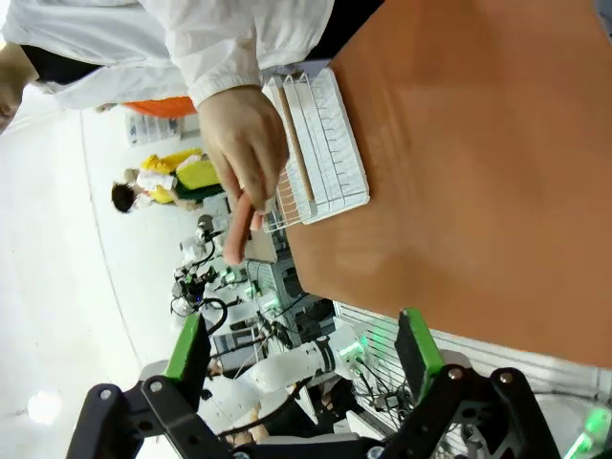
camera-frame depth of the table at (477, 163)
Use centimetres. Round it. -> Roughly 44 cm
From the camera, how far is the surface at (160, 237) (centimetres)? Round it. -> Roughly 492 cm
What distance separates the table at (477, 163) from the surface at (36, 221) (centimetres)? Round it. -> Roughly 554 cm
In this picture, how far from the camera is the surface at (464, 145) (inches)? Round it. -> Roughly 18 in
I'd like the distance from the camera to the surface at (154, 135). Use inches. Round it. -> Roughly 206 in
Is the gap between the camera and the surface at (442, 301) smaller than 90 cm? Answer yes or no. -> Yes
